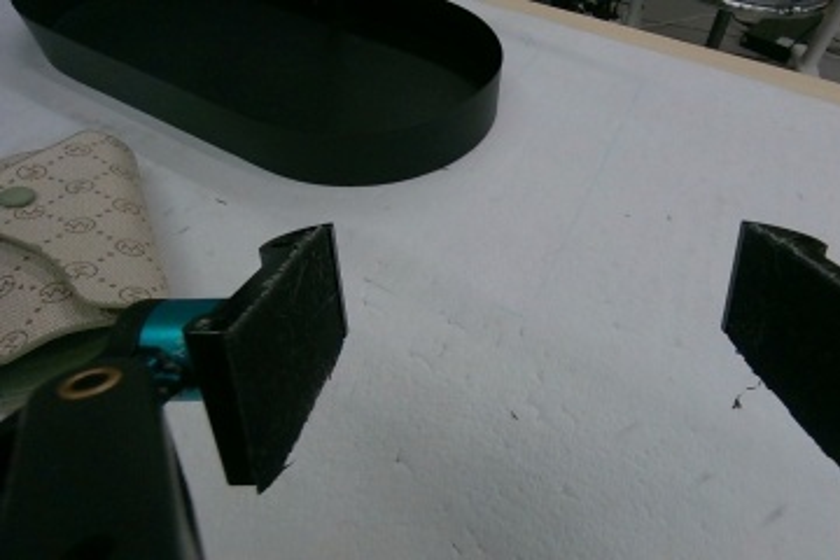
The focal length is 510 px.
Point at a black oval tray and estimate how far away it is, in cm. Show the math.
Position in the image: (341, 89)
Endpoints: (106, 92), (495, 92)
Size in the image = 495 - 106 = 389 px
True size ≈ 20.8 cm
Depth = focal length · true size / size in the image = 510 · 20.8 / 389 = 27.3 cm
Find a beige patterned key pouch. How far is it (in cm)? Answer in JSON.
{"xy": [80, 269], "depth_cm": 15.9}
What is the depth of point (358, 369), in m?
0.18
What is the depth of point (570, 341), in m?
0.19
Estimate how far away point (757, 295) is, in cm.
9.6
